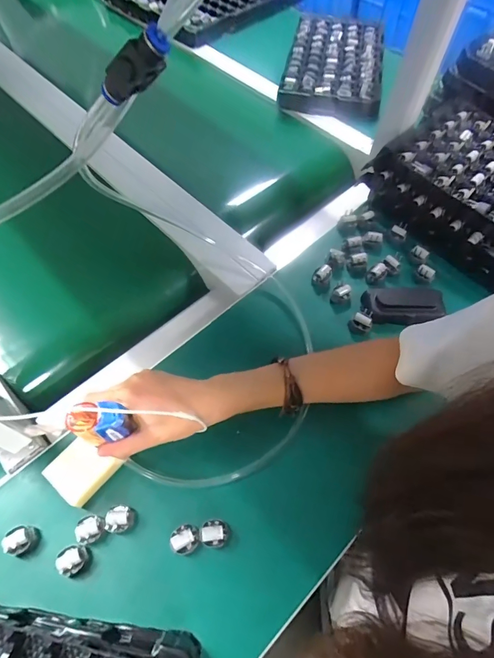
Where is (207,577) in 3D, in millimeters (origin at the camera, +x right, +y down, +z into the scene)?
(-39, 245, 377)

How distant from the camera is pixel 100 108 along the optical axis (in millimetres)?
230

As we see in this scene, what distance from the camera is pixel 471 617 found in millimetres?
230

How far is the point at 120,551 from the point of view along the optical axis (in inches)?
15.22

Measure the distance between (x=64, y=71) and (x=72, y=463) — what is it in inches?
75.03

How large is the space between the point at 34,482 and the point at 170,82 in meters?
0.80

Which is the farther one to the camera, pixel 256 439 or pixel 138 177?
pixel 138 177

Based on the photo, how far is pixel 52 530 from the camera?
1.298 feet

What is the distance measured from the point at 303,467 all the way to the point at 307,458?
0.01 meters

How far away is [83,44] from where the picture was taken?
1464mm

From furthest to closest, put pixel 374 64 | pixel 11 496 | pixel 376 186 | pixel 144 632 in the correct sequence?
1. pixel 374 64
2. pixel 376 186
3. pixel 11 496
4. pixel 144 632

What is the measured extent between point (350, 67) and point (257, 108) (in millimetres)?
238

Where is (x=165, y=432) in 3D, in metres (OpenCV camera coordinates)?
(-0.081, 0.104, 0.381)

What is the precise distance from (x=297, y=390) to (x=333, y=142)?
0.53m

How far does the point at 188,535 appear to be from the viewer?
1.233ft

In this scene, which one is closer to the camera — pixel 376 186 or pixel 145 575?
pixel 145 575

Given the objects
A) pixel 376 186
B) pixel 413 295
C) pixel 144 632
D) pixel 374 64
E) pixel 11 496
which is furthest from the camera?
pixel 374 64

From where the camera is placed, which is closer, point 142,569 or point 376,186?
point 142,569

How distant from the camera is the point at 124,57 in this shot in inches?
7.87

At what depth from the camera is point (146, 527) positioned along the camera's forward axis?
39.8cm

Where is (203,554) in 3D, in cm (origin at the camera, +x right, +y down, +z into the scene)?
(-4.4, 22.7, 38.5)

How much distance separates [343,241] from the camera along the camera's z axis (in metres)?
0.60

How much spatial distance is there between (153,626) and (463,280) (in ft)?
1.87
